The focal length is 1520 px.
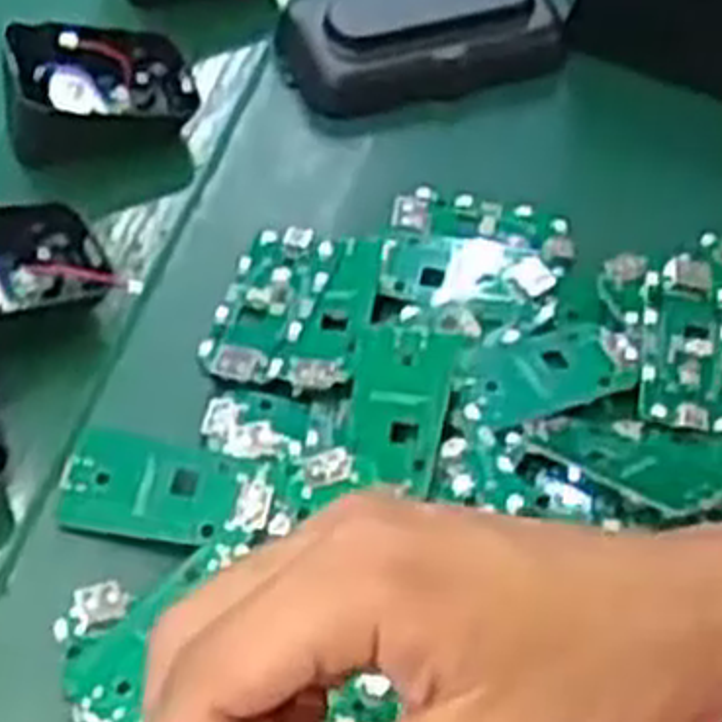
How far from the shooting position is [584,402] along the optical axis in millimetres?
487

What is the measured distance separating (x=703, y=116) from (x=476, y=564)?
0.339 meters

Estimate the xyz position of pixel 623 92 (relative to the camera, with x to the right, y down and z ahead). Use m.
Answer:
(0.104, -0.106, 0.598)

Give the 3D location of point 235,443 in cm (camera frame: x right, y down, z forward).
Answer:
(-3.9, 2.5, 47.5)

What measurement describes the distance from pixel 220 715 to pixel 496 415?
0.620 feet

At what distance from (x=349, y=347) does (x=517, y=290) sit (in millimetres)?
63

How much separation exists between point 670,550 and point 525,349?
175 millimetres

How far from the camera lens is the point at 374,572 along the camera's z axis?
0.306 metres

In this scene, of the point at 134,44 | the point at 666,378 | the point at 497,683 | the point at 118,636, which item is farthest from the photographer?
the point at 134,44

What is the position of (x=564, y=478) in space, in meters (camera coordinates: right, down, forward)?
(0.061, 0.035, 0.461)

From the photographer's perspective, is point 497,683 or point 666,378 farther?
point 666,378

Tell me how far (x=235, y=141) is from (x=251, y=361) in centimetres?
9.8

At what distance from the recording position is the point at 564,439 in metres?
0.469

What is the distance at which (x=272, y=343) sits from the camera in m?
0.499

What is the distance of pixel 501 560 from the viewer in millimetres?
313

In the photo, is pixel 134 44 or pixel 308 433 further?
pixel 134 44

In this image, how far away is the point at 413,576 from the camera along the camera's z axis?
30.6 cm

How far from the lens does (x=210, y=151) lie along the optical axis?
1.824ft

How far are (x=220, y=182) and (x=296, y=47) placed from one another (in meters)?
0.063

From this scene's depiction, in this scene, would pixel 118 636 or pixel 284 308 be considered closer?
pixel 118 636

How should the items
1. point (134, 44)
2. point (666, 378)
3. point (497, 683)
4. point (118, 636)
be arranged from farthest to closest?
point (134, 44)
point (666, 378)
point (118, 636)
point (497, 683)

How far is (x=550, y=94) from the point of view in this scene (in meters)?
0.583

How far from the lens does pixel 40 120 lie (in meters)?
0.521
